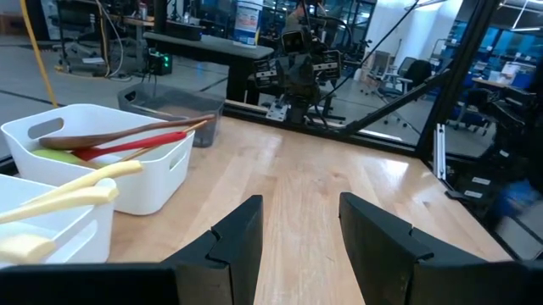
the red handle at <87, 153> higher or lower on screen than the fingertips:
higher
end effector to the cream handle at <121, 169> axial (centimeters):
15.6
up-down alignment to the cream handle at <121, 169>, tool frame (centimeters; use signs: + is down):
5.1
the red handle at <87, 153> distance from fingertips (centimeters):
38.1
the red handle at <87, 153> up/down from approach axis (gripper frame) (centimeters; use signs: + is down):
7.2
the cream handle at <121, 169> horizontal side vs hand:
left
